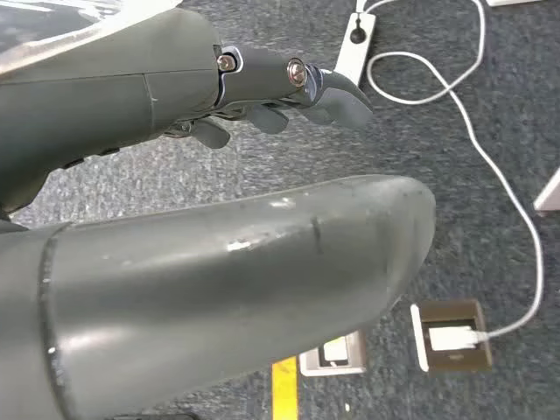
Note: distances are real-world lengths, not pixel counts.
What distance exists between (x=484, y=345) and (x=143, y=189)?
0.69 metres

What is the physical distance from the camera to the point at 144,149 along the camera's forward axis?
2.668 feet

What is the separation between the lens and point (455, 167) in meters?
0.73

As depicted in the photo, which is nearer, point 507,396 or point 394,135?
point 507,396

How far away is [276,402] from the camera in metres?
0.63

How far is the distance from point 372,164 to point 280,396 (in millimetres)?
454

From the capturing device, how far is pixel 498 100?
2.522 ft

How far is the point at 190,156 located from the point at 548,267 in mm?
691

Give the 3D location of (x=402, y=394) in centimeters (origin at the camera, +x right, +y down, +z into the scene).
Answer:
(19.8, 29.8, 61.8)

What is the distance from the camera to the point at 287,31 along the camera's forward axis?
2.845ft

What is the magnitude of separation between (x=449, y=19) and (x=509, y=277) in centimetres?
56.0

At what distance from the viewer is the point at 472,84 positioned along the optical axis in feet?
2.57

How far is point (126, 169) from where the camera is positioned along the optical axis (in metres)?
0.80

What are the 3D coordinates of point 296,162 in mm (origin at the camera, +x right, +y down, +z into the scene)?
(31, -95, 766)

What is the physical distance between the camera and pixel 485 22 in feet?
2.72

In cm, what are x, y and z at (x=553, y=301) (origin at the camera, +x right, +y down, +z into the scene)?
(45.1, 15.1, 64.2)

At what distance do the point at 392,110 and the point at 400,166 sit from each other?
124mm

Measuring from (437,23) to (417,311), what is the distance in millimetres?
617

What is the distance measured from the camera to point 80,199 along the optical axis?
2.586 ft

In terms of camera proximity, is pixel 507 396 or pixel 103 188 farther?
pixel 103 188

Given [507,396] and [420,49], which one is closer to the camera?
[507,396]
